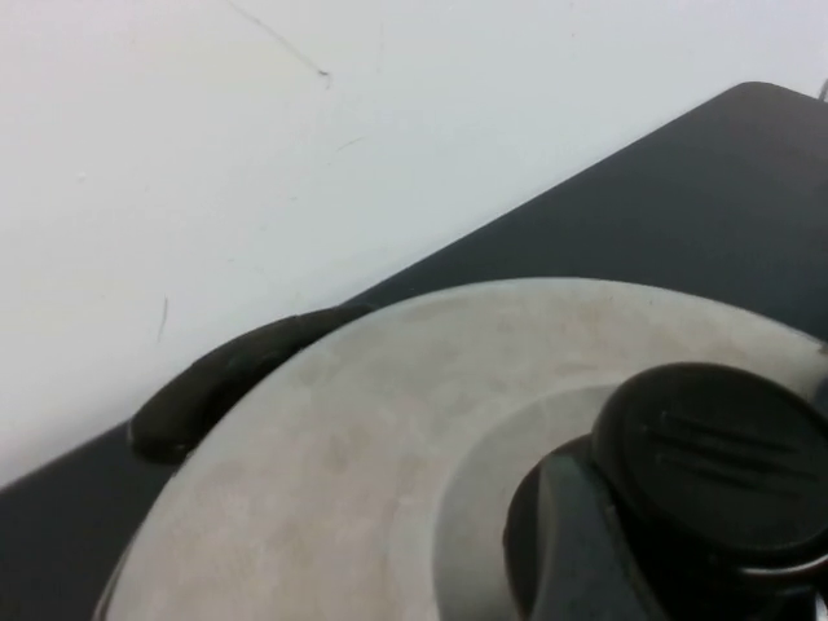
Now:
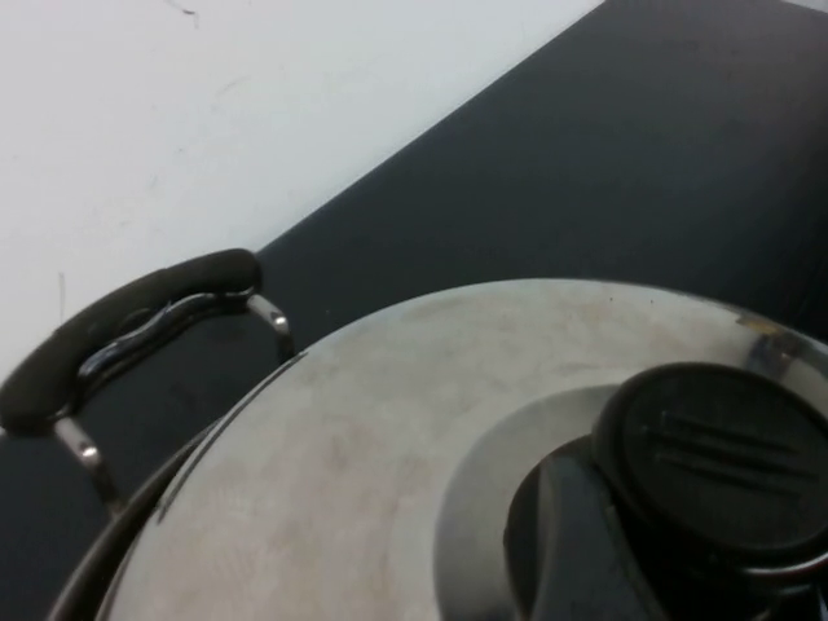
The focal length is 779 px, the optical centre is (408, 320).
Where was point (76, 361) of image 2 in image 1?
[213, 394]
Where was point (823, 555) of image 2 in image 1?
on the gripper
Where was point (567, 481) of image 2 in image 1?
on the gripper
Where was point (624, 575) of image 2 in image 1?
on the gripper
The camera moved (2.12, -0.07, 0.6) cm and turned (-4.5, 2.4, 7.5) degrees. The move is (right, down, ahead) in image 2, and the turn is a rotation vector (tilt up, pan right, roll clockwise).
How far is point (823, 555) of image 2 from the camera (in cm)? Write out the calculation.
Match in image 1: it moves with the camera, so can't triangulate
Depth ≈ 10.5 cm
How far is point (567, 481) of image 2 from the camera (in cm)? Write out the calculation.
Match in image 1: it moves with the camera, so can't triangulate
Depth ≈ 10.1 cm
